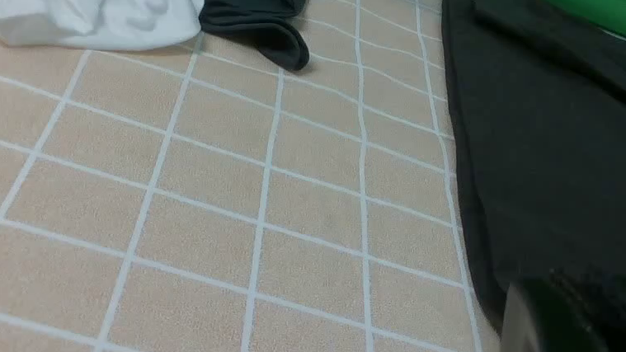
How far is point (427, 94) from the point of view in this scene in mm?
471

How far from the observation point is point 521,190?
419 millimetres

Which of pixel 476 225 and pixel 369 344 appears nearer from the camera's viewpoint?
pixel 369 344

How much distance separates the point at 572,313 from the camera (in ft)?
0.333

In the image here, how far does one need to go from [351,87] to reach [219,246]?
0.167 metres

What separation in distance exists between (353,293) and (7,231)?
14.1 centimetres

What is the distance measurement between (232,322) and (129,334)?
39 mm

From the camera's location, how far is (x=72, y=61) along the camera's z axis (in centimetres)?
37.0

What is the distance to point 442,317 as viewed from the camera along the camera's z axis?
1.071 ft

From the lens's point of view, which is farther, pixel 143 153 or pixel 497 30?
pixel 497 30

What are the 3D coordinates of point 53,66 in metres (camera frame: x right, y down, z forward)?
(-0.128, -0.054, 0.363)

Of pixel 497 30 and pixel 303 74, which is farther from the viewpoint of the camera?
pixel 497 30

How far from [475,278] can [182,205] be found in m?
0.139

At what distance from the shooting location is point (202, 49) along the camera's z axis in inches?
16.53

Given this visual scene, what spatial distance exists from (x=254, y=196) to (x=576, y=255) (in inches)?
6.71

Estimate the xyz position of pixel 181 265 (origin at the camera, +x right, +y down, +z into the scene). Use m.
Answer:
(-0.053, 0.036, 0.299)

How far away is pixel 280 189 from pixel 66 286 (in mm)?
116

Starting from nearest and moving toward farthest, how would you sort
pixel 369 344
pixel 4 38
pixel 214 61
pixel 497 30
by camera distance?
pixel 369 344
pixel 4 38
pixel 214 61
pixel 497 30

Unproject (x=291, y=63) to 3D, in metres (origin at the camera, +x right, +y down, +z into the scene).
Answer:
(-0.012, -0.065, 0.428)

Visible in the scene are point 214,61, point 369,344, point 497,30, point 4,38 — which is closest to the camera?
point 369,344

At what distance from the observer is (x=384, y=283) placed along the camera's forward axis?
0.330m

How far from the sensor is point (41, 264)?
276 millimetres

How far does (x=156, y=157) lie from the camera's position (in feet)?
1.116
